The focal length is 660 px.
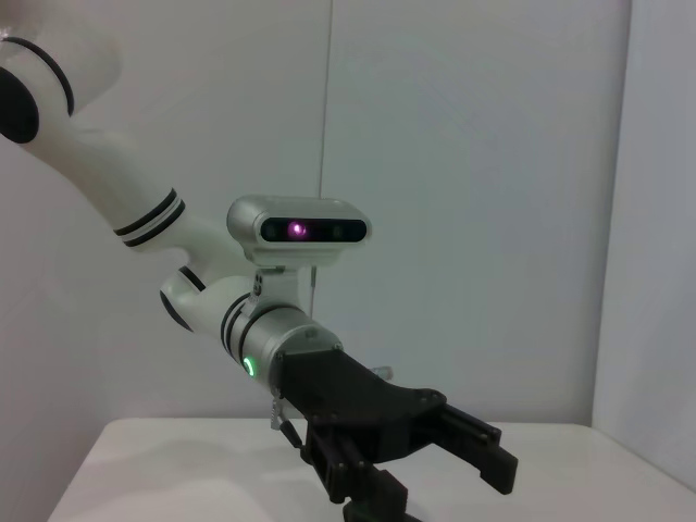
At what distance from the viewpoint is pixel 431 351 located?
0.802 m

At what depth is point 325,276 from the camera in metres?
0.761

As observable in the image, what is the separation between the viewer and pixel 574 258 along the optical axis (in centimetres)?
81.3

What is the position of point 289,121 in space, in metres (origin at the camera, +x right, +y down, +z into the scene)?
(-0.072, -0.157, 0.725)

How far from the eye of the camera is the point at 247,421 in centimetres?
75.8

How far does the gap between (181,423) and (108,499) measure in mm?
185

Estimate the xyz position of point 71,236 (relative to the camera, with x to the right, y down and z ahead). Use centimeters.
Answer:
(-29.8, -2.9, 69.7)

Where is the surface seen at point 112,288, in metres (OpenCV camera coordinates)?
(-0.261, 0.027, 0.712)

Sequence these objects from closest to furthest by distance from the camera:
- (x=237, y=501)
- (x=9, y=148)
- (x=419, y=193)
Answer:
(x=237, y=501) < (x=9, y=148) < (x=419, y=193)

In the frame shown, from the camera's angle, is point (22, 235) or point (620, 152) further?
point (620, 152)

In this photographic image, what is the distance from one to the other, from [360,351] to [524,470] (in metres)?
0.224

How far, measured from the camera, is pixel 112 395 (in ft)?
2.386

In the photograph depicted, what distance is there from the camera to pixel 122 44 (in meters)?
0.682

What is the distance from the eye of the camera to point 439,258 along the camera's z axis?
2.570 feet

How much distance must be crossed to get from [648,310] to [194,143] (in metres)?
0.530

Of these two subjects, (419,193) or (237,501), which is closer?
(237,501)

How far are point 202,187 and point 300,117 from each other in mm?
132

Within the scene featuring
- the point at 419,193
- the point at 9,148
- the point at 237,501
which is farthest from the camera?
the point at 419,193

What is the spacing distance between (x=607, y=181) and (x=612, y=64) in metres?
0.137

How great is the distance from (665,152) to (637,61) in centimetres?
12.5

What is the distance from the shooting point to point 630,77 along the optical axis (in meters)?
0.779

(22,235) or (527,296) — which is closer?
(22,235)

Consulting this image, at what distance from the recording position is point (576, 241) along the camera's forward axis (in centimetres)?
81.0
